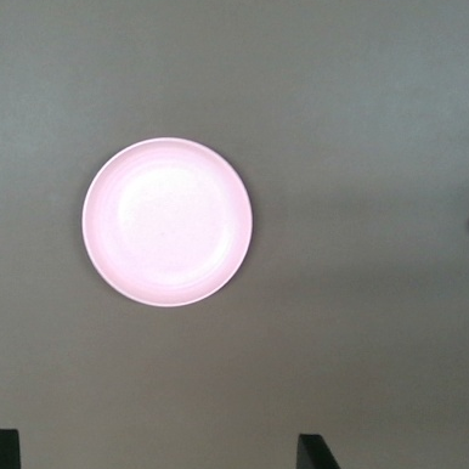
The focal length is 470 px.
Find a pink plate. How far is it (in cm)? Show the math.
Position in the image: (167, 214)
Endpoints: (83, 222), (250, 222)
Size in pixels = 250 - 83 = 167 px
Real size ≈ 19.7 cm
Distance from the camera = focal length · real size / size in pixels = 470 · 19.7 / 167 = 55.4 cm
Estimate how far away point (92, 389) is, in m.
0.629
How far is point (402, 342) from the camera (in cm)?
62.4
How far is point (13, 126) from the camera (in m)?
0.545
